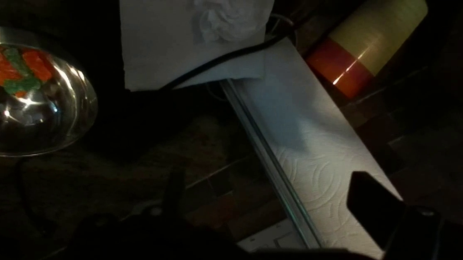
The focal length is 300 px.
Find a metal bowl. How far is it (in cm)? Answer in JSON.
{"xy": [24, 108], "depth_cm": 26.2}
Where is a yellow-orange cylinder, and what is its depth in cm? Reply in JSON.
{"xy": [367, 50], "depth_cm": 33.4}
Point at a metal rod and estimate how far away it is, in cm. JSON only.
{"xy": [272, 161], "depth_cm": 25.7}
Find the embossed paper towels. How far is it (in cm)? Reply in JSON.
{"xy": [314, 153], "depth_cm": 25.0}
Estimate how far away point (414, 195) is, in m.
0.454
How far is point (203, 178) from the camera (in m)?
0.558
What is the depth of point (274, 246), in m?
0.461
